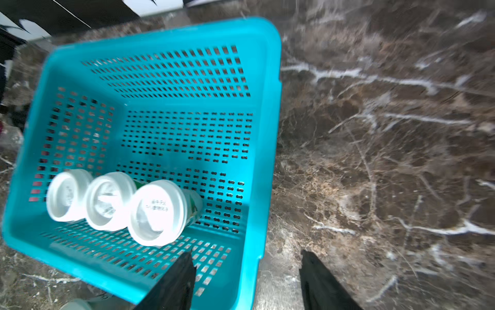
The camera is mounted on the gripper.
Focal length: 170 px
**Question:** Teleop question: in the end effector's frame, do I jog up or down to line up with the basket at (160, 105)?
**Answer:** up

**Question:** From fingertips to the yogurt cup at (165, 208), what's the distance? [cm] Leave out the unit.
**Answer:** 14.4

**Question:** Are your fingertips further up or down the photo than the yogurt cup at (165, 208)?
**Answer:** down

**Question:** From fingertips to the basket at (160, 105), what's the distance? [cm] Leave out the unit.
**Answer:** 30.6

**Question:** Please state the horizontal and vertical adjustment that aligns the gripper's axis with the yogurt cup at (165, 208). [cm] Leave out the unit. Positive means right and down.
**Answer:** [-9.5, 5.2]

